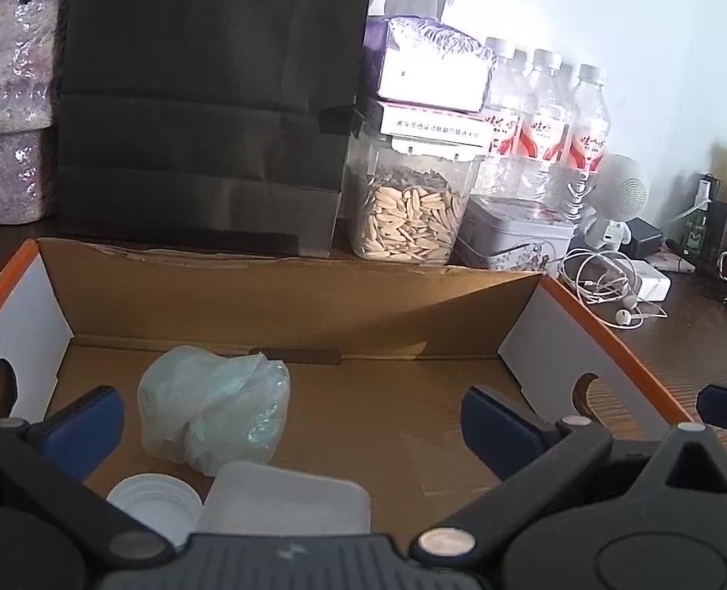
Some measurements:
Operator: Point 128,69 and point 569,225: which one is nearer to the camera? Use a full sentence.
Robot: Comparing point 128,69 with point 569,225, the nearer to the camera is point 128,69.
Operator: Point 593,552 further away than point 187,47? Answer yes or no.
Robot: no
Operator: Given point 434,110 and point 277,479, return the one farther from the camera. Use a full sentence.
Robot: Out of point 434,110 and point 277,479, the one further from the camera is point 434,110.
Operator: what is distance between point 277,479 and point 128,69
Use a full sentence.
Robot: Between point 277,479 and point 128,69, the distance is 14.2 inches.
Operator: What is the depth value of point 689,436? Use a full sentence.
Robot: The camera sees point 689,436 at a depth of 3.4 inches.
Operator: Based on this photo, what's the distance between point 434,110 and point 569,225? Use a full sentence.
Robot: The distance of point 434,110 from point 569,225 is about 7.8 inches.
